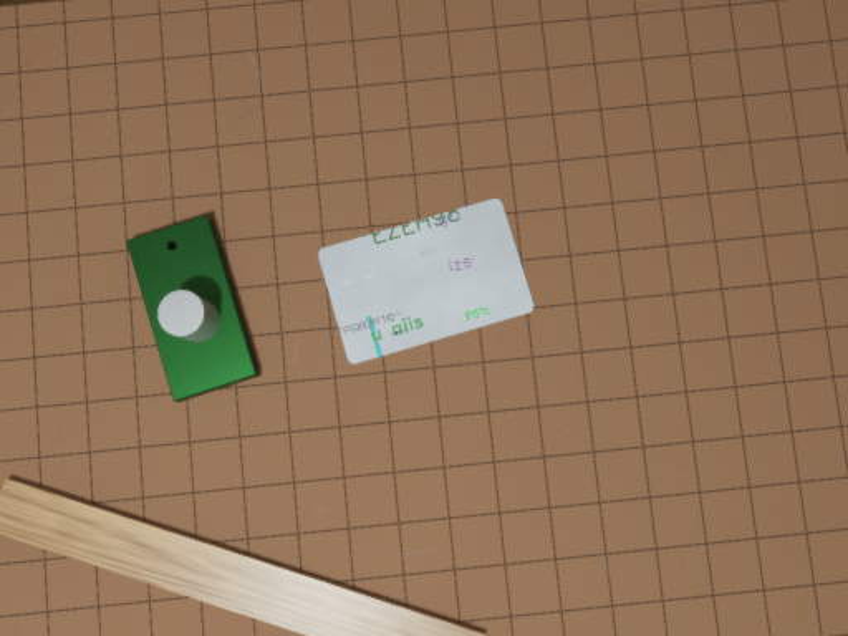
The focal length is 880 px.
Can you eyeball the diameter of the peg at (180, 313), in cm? 1.9 cm
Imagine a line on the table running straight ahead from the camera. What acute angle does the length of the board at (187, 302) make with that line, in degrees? 19°
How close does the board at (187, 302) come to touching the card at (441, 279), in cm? 3.9 cm
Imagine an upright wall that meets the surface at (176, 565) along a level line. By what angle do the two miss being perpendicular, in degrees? 0°
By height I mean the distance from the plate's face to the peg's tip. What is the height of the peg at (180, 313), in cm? 2.8 cm
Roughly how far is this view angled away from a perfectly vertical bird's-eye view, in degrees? 6°
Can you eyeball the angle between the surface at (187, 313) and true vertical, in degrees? 90°
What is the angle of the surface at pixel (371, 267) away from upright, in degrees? 90°
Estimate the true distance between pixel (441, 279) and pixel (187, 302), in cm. 11.1 cm
